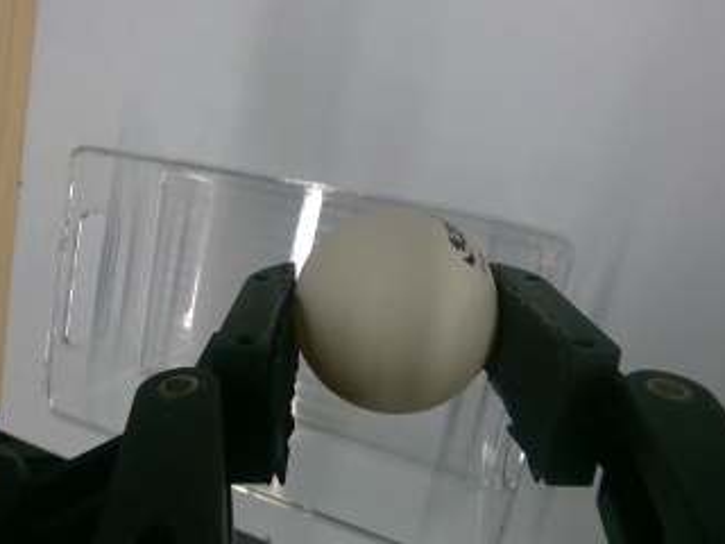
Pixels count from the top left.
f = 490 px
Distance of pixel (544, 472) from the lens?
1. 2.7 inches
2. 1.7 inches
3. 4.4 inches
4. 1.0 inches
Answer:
1. 2.7 inches
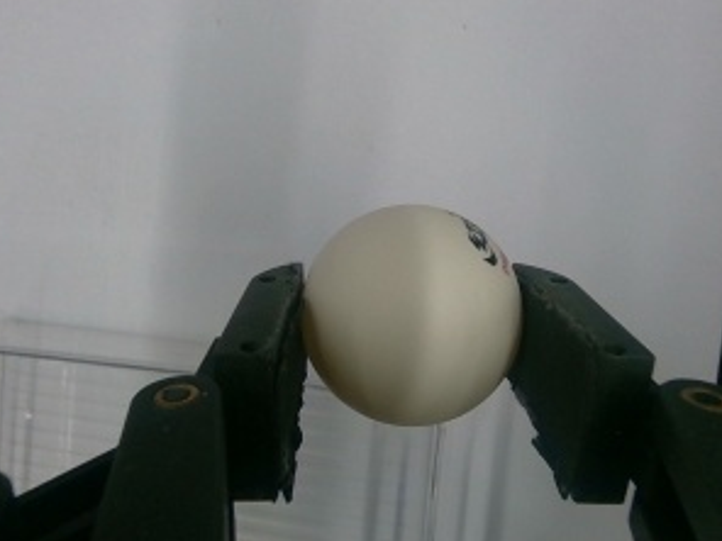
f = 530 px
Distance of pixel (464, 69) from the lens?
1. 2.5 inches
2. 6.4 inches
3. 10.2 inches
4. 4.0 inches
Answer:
3. 10.2 inches
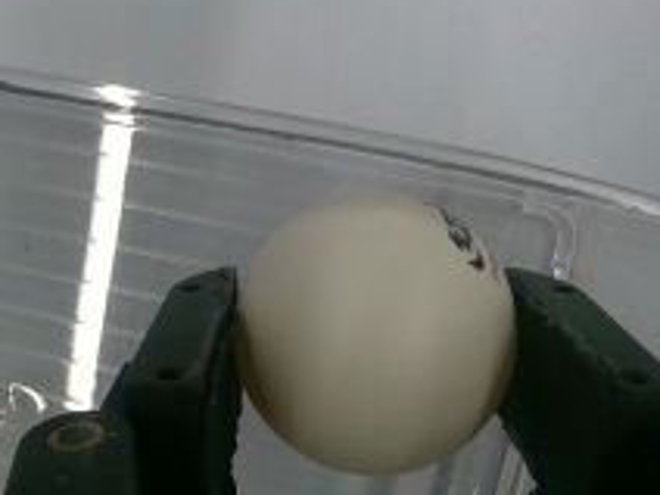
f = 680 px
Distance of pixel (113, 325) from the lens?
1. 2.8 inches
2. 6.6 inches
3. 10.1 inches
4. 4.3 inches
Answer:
2. 6.6 inches
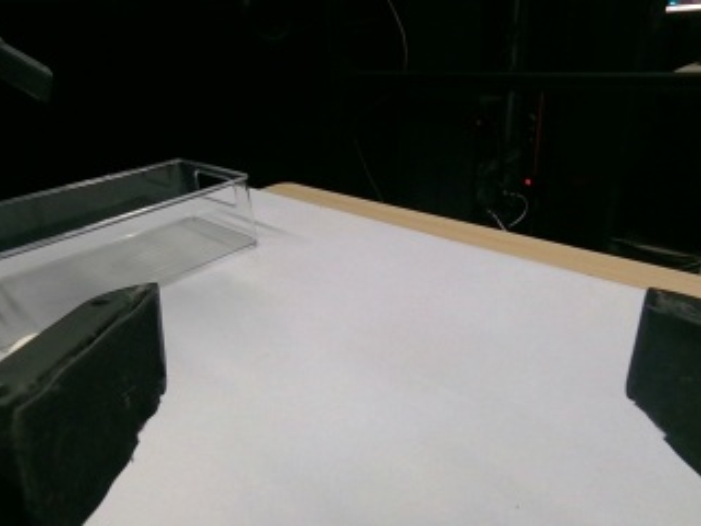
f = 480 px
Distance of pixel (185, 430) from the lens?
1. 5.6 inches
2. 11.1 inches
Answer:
2. 11.1 inches
